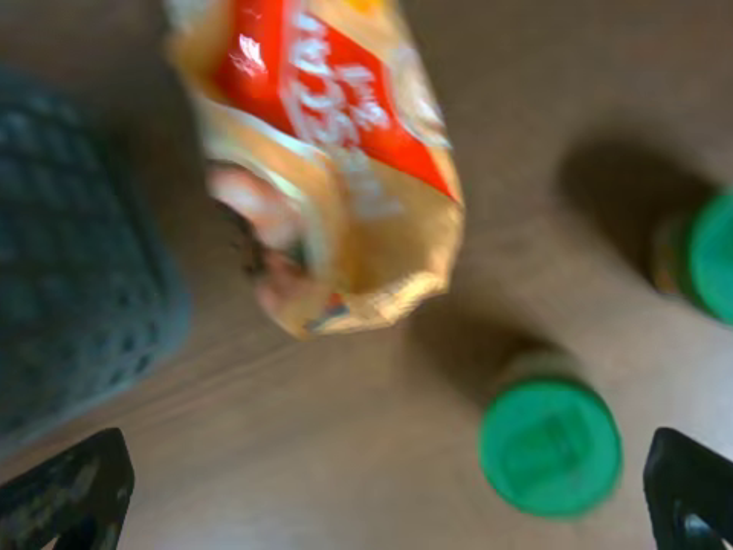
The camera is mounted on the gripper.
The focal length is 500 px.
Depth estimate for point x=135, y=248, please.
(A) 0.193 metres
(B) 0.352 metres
B
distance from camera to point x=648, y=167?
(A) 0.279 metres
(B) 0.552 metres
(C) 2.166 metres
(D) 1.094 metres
A
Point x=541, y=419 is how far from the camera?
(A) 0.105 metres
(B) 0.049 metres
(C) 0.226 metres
C
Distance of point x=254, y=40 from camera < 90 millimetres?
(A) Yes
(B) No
B
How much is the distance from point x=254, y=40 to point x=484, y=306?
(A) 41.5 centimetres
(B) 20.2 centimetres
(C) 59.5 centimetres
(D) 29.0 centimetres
B
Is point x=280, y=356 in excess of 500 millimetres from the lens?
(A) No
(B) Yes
A
